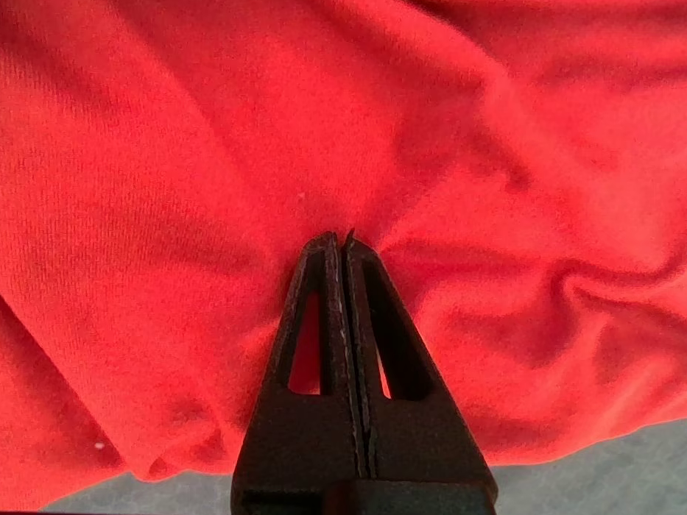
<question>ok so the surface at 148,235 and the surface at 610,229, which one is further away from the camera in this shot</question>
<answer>The surface at 610,229.</answer>
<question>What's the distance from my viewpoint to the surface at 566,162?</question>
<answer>130 millimeters.</answer>
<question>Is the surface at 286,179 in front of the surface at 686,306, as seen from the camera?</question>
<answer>Yes.</answer>
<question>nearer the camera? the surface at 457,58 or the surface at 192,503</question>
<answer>The surface at 457,58.</answer>
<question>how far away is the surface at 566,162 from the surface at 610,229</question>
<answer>24 millimeters.</answer>
